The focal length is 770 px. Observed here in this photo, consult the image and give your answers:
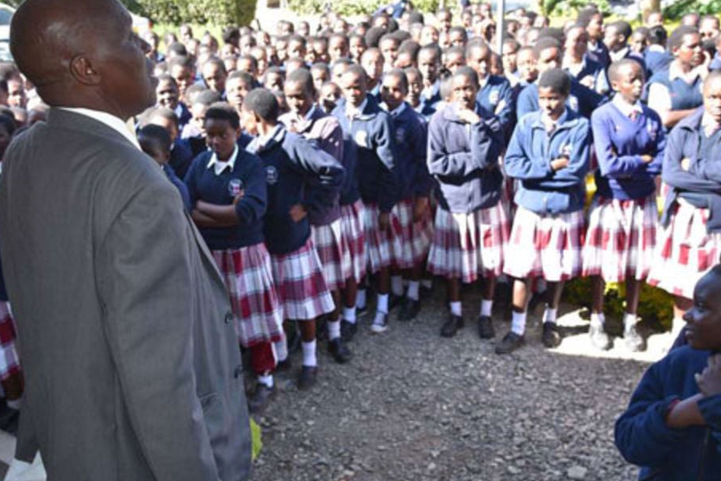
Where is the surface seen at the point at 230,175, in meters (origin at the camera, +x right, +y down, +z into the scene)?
(-0.70, -0.35, 4.12)

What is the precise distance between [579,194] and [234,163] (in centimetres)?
216

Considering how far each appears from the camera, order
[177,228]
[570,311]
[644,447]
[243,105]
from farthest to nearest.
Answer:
[570,311]
[243,105]
[644,447]
[177,228]

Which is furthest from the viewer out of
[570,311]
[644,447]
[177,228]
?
[570,311]

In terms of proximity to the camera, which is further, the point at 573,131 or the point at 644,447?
the point at 573,131

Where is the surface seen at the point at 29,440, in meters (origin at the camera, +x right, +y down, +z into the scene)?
(-0.92, 0.56, 2.09)

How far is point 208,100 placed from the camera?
4.88 meters

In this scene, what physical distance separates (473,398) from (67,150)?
3316 millimetres

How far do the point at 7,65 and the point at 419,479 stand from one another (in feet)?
21.5

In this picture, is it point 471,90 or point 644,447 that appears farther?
point 471,90

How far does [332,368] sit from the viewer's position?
496cm

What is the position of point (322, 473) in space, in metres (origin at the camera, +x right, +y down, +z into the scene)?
(-0.19, 1.18, 3.88)

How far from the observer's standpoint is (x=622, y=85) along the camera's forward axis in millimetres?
4740

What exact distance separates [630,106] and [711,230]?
869mm

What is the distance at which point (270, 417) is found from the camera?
4430 millimetres

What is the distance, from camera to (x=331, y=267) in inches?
198

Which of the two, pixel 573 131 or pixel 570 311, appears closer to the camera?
pixel 573 131

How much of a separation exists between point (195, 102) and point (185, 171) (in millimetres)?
455

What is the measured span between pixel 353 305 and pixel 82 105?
3.76 metres

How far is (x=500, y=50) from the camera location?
714 cm

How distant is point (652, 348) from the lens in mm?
5009

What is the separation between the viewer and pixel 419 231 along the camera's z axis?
5.60m

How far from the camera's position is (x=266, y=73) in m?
6.31
